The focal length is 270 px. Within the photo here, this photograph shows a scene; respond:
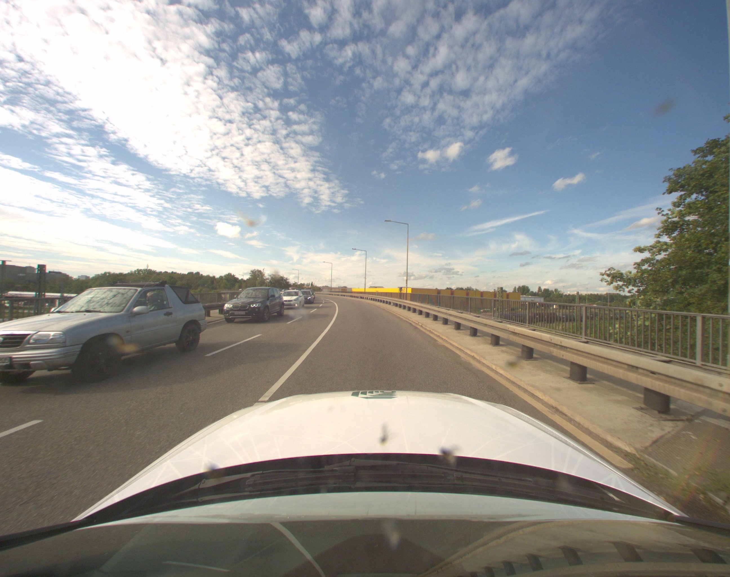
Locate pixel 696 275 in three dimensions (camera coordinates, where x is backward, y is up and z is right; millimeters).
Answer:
(-6698, 266, 7998)

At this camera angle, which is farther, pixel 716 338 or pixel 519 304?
pixel 519 304

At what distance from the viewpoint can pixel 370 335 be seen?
8.74m

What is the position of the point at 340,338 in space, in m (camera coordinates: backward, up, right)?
(-8.36, -1.56, -0.92)

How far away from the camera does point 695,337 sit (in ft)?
17.0

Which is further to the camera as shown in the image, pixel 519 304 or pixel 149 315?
pixel 519 304

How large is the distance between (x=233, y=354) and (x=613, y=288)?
14.2m

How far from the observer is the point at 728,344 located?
4.67m

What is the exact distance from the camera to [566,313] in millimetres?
8161

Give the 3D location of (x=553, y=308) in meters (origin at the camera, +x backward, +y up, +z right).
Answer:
(-8.63, -0.66, 5.81)

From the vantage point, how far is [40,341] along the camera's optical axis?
13.8 ft

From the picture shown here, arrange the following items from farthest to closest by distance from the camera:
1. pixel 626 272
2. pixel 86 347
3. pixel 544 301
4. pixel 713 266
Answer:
pixel 626 272, pixel 544 301, pixel 713 266, pixel 86 347

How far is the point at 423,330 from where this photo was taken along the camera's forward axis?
32.1 feet

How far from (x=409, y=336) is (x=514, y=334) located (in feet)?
11.8

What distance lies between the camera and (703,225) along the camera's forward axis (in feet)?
27.5

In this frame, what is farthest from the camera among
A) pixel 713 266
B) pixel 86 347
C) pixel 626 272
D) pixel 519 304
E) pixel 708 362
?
pixel 626 272

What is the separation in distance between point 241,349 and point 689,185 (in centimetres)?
1146

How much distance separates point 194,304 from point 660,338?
429 inches

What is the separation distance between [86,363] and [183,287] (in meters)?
2.45

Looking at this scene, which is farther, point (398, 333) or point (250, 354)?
point (398, 333)

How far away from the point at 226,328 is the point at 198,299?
4519 mm

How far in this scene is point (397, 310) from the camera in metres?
18.3

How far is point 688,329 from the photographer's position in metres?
5.84
